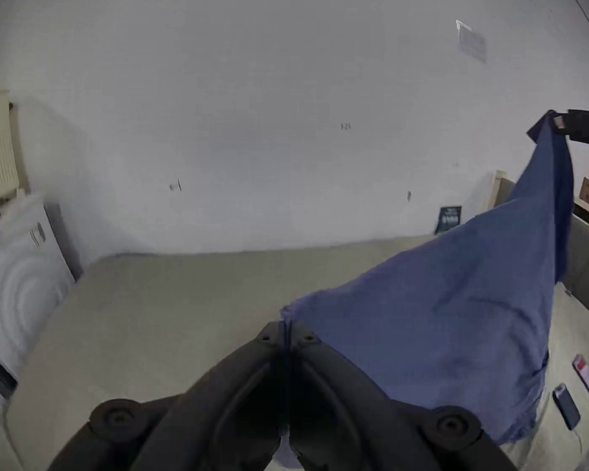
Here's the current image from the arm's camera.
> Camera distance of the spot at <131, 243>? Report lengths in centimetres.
87.6 centimetres
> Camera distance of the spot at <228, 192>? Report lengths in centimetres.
85.5 centimetres
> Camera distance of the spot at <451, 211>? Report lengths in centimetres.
108.3 centimetres
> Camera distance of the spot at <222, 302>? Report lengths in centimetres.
67.7 centimetres
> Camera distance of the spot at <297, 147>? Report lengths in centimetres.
81.8 centimetres
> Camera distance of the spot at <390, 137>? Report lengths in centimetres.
85.2 centimetres
